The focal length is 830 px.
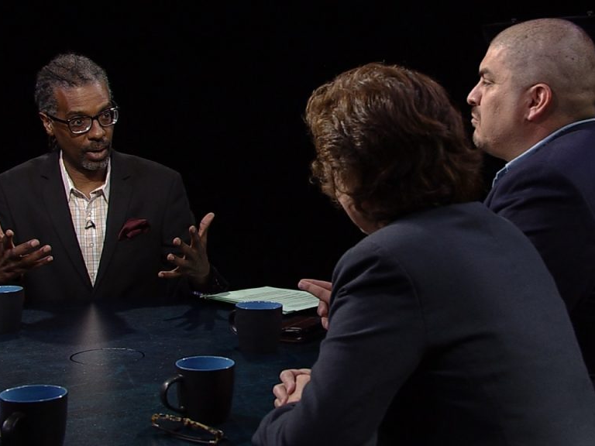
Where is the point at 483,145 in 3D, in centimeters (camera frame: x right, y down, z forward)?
(51, -21, 227)

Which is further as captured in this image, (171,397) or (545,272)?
(171,397)

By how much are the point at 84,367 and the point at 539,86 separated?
4.34 feet

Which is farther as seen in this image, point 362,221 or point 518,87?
point 518,87

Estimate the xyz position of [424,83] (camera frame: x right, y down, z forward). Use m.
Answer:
(0.20, -0.22, 1.30)

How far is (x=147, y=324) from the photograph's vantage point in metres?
2.20

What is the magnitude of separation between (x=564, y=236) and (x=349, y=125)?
0.76 m

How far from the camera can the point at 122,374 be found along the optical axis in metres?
1.72

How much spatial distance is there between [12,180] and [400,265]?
2.23m

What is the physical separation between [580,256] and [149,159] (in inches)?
121

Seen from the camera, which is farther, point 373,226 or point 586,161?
point 586,161

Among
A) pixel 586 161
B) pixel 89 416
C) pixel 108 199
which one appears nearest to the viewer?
pixel 89 416

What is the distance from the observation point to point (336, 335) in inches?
45.4

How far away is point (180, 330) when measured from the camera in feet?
7.06

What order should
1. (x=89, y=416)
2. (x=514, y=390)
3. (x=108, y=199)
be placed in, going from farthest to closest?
1. (x=108, y=199)
2. (x=89, y=416)
3. (x=514, y=390)

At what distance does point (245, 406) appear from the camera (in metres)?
1.53

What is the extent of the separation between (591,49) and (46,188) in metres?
1.89

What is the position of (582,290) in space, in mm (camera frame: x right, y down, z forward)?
(622, 148, 1819)

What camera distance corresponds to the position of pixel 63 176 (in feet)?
10.1

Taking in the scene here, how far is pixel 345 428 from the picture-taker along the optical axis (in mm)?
1128

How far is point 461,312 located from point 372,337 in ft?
0.43

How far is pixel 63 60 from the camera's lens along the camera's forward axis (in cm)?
314

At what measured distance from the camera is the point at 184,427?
1.39m
